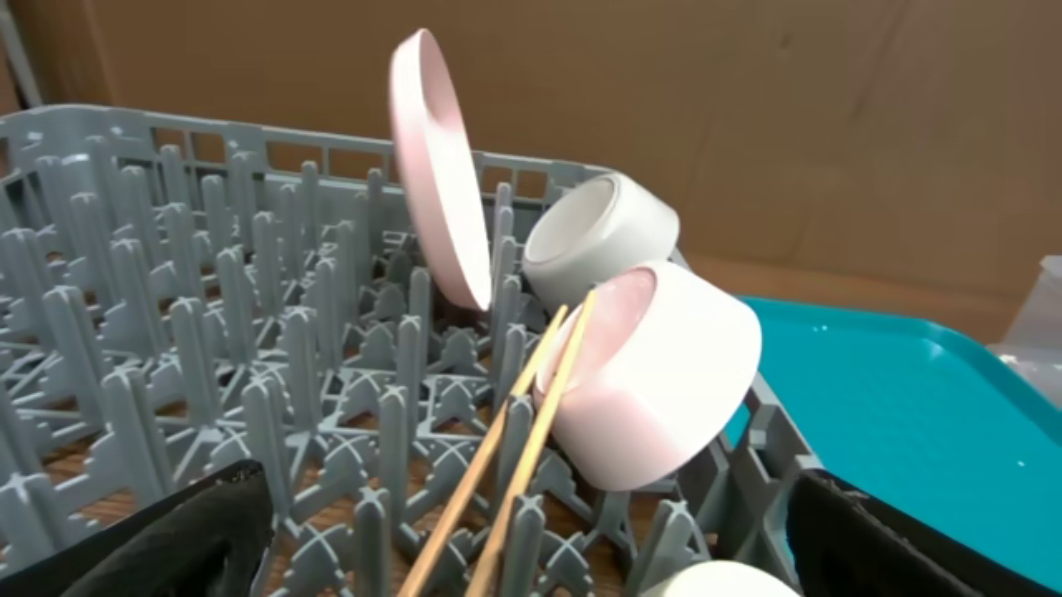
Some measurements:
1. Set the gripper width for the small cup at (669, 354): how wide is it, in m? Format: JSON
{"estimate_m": 0.071}
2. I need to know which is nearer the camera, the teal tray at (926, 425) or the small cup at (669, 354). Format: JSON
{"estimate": "small cup"}
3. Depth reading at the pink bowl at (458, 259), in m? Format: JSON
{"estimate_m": 0.298}
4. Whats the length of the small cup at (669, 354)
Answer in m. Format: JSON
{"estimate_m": 0.102}
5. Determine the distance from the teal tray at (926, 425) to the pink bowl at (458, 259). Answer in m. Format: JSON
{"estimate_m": 0.366}
